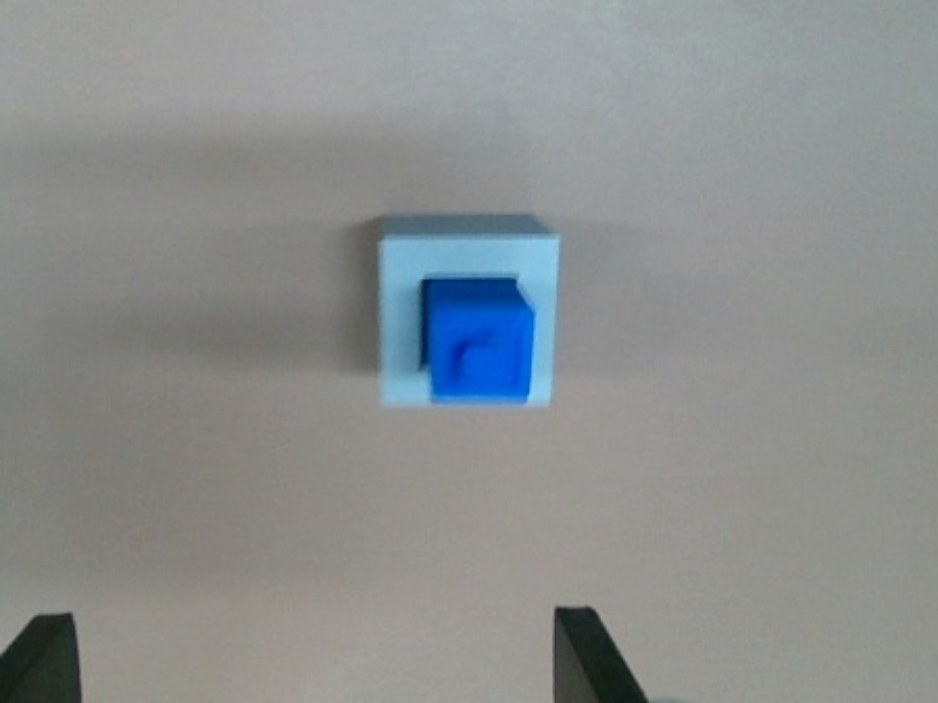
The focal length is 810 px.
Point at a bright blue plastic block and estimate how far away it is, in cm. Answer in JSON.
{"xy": [478, 328], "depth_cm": 38.8}
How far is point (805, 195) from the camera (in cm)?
48.4
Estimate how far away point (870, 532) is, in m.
0.544
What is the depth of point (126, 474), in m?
0.539
